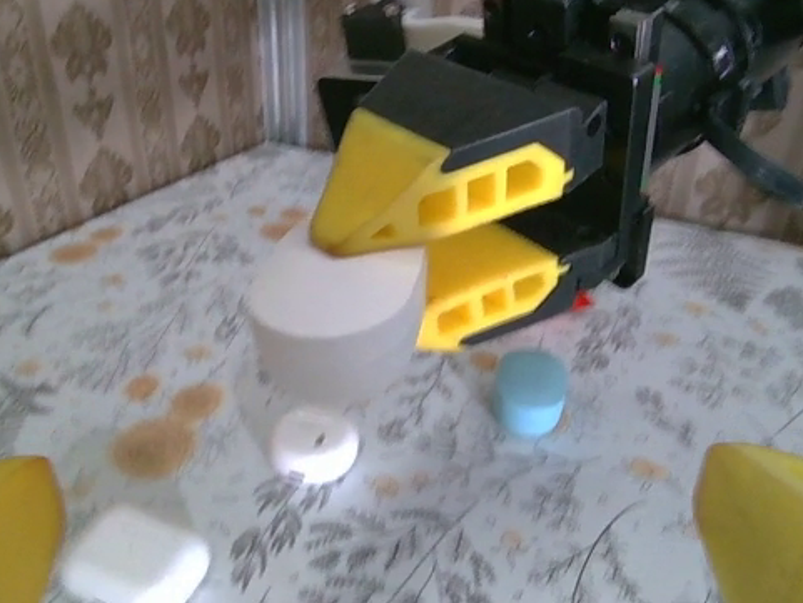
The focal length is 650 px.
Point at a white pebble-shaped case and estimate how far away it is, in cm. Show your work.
Location: (137, 567)
Edges: (80, 534), (191, 596)
Apparent size = sqrt((191 - 80)^2 + (596 - 534)^2) = 127 px
Real size ≈ 5.7 cm
Distance from the camera = focal length * real size / apparent size = 650 * 5.7 / 127 = 29.2 cm
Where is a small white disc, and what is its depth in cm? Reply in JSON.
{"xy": [314, 443], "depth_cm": 33.5}
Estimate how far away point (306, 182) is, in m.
0.724
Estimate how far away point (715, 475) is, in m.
0.089
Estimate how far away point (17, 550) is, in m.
0.084
